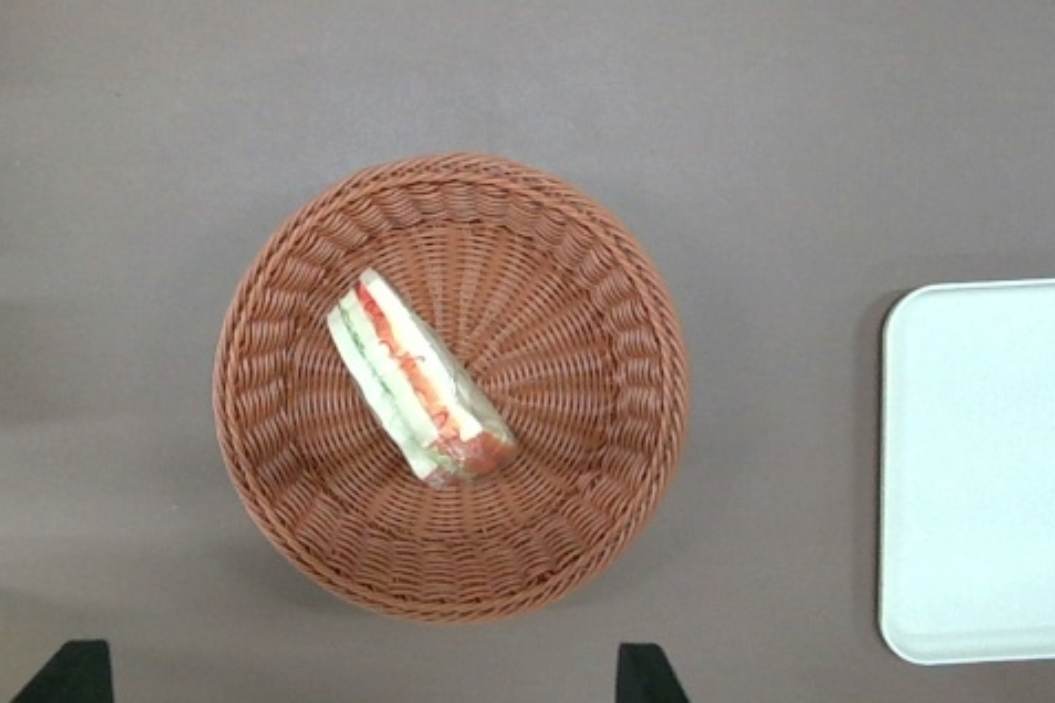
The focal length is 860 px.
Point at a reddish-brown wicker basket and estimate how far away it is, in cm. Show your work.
Location: (534, 286)
Endpoints: (215, 387), (686, 387)
Size in pixels = 686 − 215 = 471 px
True size ≈ 29.0 cm
Depth = focal length × true size / size in pixels = 860 × 29.0 / 471 = 53.0 cm
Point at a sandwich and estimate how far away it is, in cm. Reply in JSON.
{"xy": [436, 414], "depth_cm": 46.7}
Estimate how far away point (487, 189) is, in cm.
52.2
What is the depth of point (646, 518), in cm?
53.6
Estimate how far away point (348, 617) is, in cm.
60.8
